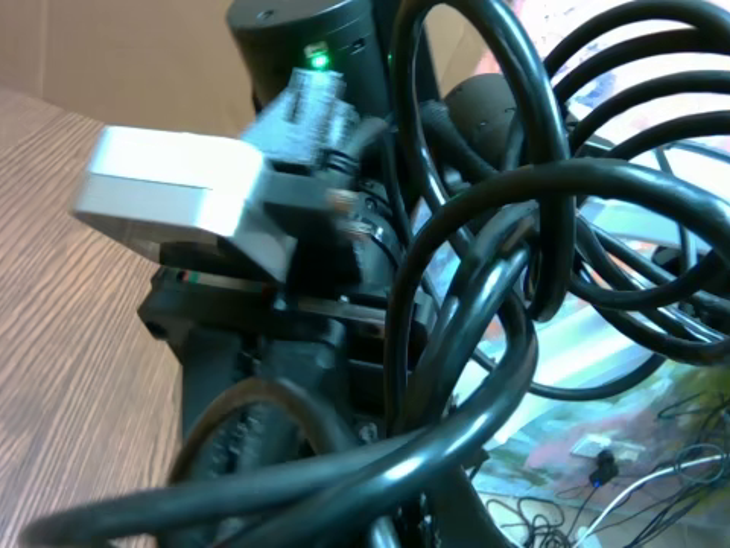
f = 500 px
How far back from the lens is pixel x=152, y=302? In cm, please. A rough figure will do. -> 17 cm
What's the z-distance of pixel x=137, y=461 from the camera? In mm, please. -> 447 mm
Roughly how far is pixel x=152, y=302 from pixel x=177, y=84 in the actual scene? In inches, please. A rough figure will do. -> 28 in
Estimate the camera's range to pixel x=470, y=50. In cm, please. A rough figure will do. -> 74 cm
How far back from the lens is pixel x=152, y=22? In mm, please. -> 723 mm
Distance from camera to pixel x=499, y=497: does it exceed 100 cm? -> yes
